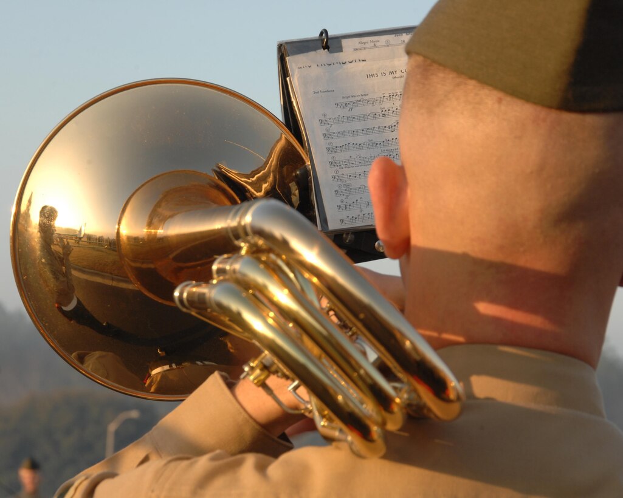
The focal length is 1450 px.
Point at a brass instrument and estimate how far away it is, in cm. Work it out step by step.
Pixel: (207, 263)
Edge pixels: (39, 151), (450, 419)
Size in pixels = √((450 - 39)² + (419 - 151)²) = 491 px
Real size ≈ 32.9 cm
Depth = focal length · real size / size in pixels = 1450 · 32.9 / 491 = 97.2 cm
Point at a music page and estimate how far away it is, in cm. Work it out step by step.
Pixel: (349, 120)
Edge pixels: (340, 230), (358, 38)
Size in pixels = √((358 - 340)² + (230 - 38)²) = 193 px
Real size ≈ 13.5 cm
Depth = focal length · real size / size in pixels = 1450 · 13.5 / 193 = 101.4 cm
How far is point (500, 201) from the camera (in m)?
0.675
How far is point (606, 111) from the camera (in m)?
0.679
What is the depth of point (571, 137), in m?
0.673
